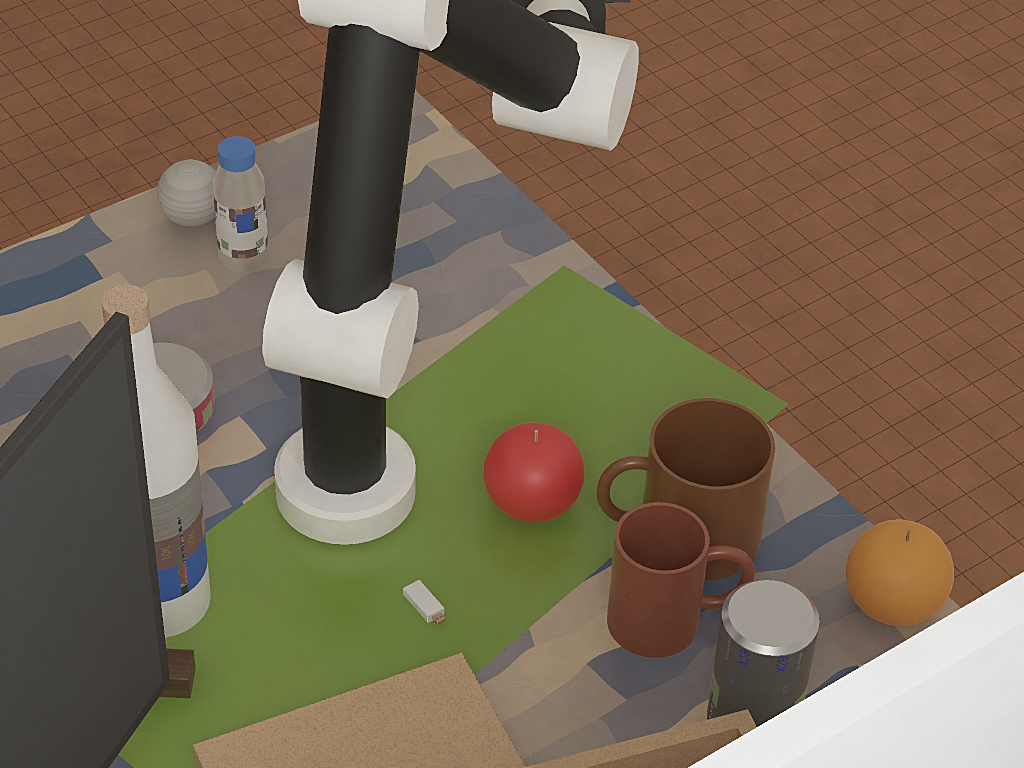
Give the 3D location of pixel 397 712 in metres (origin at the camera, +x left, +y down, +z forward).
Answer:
(0.080, 0.229, 1.676)

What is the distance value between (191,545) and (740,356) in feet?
5.038

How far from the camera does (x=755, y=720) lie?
1.653 metres

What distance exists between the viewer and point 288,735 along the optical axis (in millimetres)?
1659

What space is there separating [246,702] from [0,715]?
38.0 cm

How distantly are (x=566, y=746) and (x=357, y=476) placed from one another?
261 mm

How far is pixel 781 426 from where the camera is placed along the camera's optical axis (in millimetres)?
3046

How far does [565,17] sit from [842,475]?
4.246 ft

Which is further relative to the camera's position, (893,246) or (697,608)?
(893,246)

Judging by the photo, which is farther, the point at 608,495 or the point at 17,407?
the point at 17,407

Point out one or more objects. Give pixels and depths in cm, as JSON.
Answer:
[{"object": "mug", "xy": [661, 597], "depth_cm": 169.8}, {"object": "can", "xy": [763, 650], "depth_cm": 160.2}]

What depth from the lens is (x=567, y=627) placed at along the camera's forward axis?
1764 mm

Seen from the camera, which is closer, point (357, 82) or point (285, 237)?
point (357, 82)

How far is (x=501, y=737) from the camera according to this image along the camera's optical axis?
166.4 cm

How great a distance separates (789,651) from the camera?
5.259ft

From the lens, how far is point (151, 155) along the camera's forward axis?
3.379 meters

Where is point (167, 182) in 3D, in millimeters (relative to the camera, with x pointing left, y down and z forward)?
(290, -170, 2025)

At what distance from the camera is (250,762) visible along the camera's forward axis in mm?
1643
